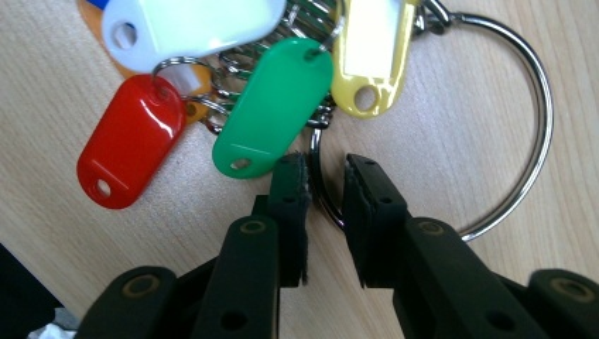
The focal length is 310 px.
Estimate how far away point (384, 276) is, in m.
0.078
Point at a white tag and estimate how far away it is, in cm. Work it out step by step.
Pixel: (154, 30)
Endpoints: (103, 36), (262, 36)
Size in the image = 262 - 103 = 159 px
Actual size ≈ 4.2 cm
Depth = focal length · actual size / size in the image = 310 · 4.2 / 159 = 8.2 cm
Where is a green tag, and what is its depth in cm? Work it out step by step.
Pixel: (287, 86)
Endpoints: (224, 174), (316, 42)
Size in the image = √((316 - 224)² + (174 - 42)²) = 161 px
Actual size ≈ 4.9 cm
Depth = focal length · actual size / size in the image = 310 · 4.9 / 161 = 9.4 cm
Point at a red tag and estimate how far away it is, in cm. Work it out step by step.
Pixel: (140, 127)
Endpoints: (100, 123), (162, 159)
Size in the image = √((162 - 100)² + (159 - 123)²) = 72 px
Actual size ≈ 2.0 cm
Depth = focal length · actual size / size in the image = 310 · 2.0 / 72 = 8.6 cm
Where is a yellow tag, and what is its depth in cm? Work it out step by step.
Pixel: (375, 37)
Endpoints: (333, 48), (405, 62)
Size in the image = √((405 - 333)² + (62 - 48)²) = 73 px
Actual size ≈ 2.2 cm
Depth = focal length · actual size / size in the image = 310 · 2.2 / 73 = 9.3 cm
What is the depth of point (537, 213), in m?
0.127
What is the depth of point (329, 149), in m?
0.108
